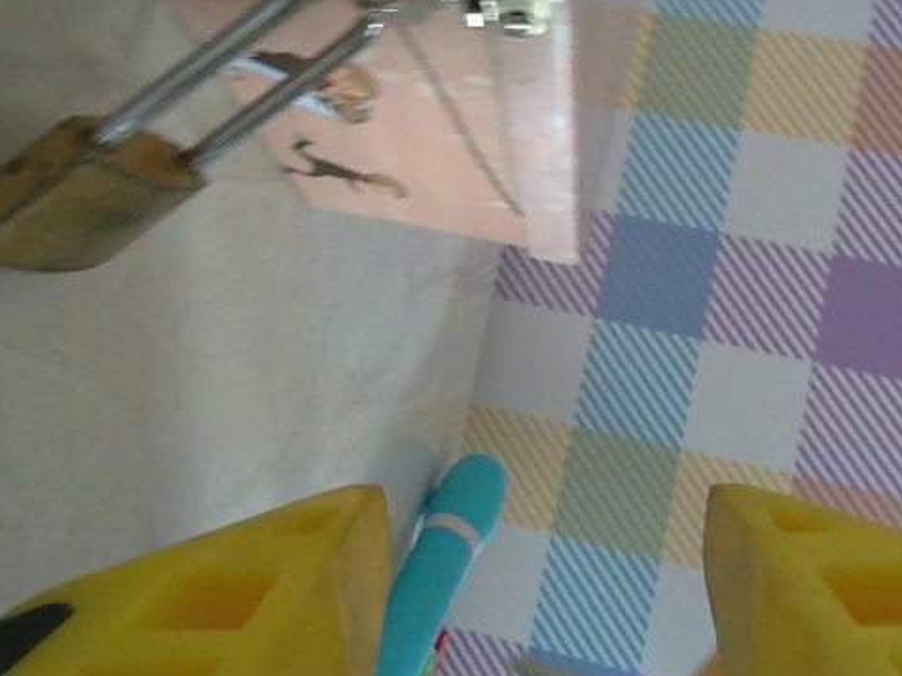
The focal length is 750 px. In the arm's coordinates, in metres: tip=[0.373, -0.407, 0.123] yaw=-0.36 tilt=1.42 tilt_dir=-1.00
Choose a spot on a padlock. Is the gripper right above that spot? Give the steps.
Padlock: pixel (88, 188)
Spot straight below the gripper: left of the image
Offset right in the image ~ 0.033 m
Offset up in the image ~ 0.006 m
Image right, in the arm's axes = (cos(yaw), sin(yaw)) = (cos(-0.36), sin(-0.36)) = (0.936, -0.352)
Image up, in the arm's axes = (-sin(yaw), cos(yaw)) = (0.352, 0.936)
Move = offset right * image right + offset up * image up = 0.033 * (0.936, -0.352) + 0.006 * (0.352, 0.936) = (0.033, -0.006) m
Goal = tip + move = (0.373, -0.407) + (0.033, -0.006) = (0.406, -0.413) m
Length of the move = sqrt(0.033**2 + (-0.006)**2) = 0.034 m
Lined up (within 0.02 m)? 0.034 >= 0.02, so no
